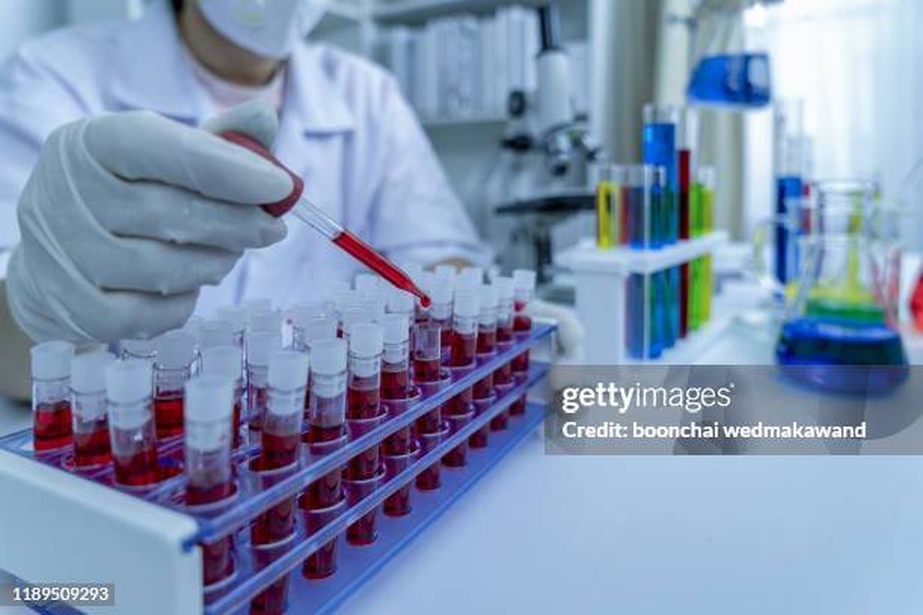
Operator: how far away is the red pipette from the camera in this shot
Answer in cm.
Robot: roughly 38.6 centimeters
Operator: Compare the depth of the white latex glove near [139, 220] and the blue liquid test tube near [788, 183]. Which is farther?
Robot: the blue liquid test tube
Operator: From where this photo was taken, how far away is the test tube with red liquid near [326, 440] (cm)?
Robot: roughly 34.3 centimeters
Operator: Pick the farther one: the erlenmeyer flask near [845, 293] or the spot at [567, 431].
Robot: the erlenmeyer flask near [845, 293]
